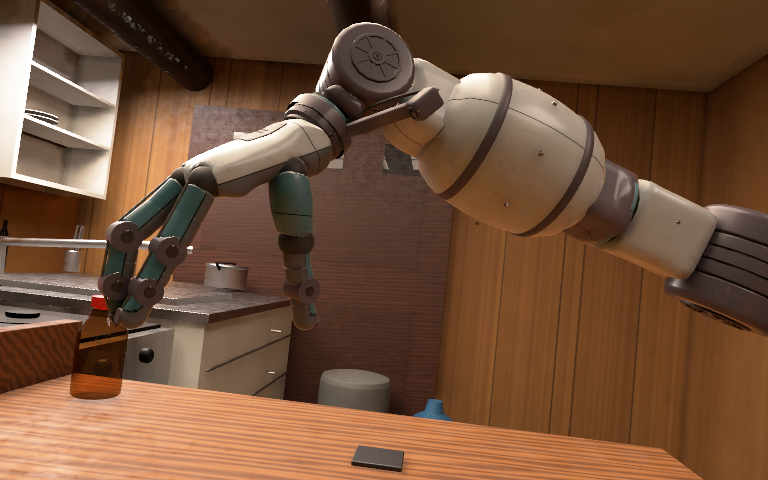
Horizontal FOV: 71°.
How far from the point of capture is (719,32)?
282.9cm

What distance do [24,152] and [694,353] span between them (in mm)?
4422

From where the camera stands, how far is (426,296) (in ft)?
11.741

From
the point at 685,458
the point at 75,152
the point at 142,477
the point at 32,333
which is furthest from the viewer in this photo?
the point at 75,152

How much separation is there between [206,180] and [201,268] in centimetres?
352.3

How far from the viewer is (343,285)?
142.86 inches

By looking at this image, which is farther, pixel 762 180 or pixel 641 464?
pixel 762 180

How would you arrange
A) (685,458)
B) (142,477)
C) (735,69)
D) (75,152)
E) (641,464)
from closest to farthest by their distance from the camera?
(142,477)
(641,464)
(735,69)
(685,458)
(75,152)

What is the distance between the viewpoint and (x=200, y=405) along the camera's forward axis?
1.086 metres

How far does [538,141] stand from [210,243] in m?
3.498

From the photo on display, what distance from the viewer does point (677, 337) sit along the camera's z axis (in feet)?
11.665

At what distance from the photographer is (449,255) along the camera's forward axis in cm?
371.3

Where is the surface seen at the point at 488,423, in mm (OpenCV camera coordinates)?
(701, 1230, 3619)

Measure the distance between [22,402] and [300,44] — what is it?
119.02 inches

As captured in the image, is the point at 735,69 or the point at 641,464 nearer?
the point at 641,464

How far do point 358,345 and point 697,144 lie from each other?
2642 mm

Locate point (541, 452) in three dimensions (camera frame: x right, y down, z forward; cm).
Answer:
(29.5, 39.9, 101.2)

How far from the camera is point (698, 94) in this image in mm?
3646

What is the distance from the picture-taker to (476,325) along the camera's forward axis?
366.7cm

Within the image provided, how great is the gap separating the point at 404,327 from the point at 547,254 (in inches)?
42.85

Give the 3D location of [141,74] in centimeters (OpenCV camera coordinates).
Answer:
(-179.0, -122.2, 398.4)

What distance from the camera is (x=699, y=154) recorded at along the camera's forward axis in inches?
142.51

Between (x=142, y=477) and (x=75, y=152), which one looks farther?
(x=75, y=152)
